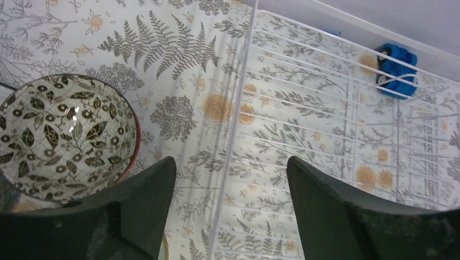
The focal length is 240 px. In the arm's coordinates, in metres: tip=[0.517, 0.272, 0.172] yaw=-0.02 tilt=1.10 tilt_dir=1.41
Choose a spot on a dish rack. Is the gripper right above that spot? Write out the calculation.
Dish rack: pixel (302, 75)
Where the gripper would land: (199, 172)
Error right in the image: about 0.161 m
Error up in the image: about 0.153 m
Image right, in the arm's axes = (cos(yaw), sin(yaw)) = (cos(-0.02), sin(-0.02)) = (1.000, -0.020)
Image up, in the arm's axes = (-sin(yaw), cos(yaw)) = (0.020, 1.000)
Move = error right * image right + error up * image up = 0.161 * (1.000, -0.020) + 0.153 * (0.020, 1.000) = (0.164, 0.150) m
Target = tip + move = (0.517, 0.272) + (0.164, 0.150) = (0.681, 0.422) m
Length of the move = sqrt(0.164^2 + 0.150^2) = 0.222 m
Lined up (within 0.02 m)? 0.222 >= 0.02, so no
